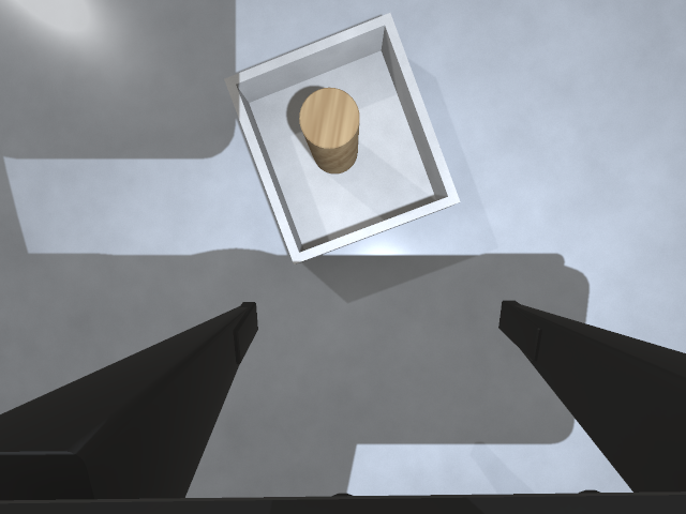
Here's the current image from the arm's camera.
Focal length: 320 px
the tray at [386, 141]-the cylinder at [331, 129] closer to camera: the cylinder
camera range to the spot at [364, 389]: 25 centimeters
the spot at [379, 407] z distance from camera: 25 centimeters
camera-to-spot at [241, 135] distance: 25 centimeters
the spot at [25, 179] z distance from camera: 26 centimeters
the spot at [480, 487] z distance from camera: 25 centimeters
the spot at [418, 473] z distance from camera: 25 centimeters
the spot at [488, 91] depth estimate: 24 centimeters
